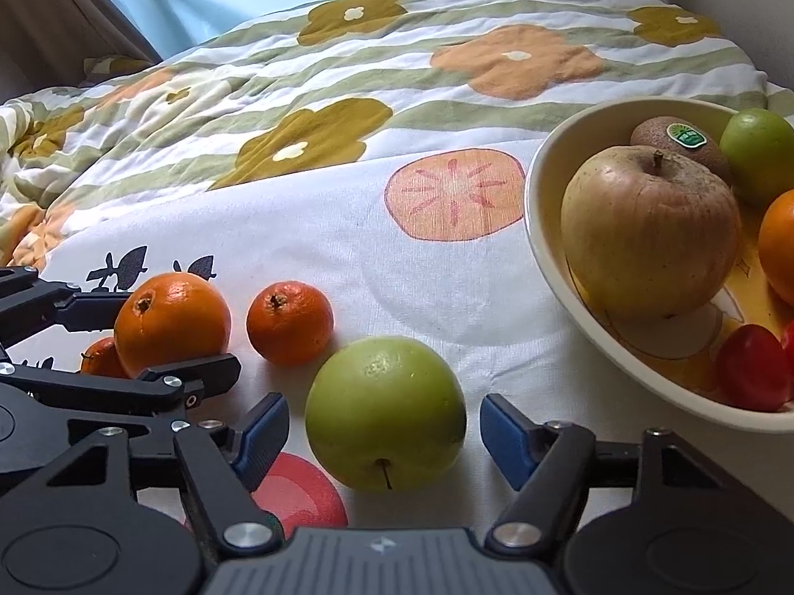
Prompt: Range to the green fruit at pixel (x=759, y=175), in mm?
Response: 168 millimetres

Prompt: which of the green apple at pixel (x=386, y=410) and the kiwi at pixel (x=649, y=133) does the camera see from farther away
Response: the kiwi

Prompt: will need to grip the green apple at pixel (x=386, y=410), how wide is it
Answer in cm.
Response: 4.7 centimetres

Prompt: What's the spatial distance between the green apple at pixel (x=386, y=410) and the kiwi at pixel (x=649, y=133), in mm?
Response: 191 millimetres

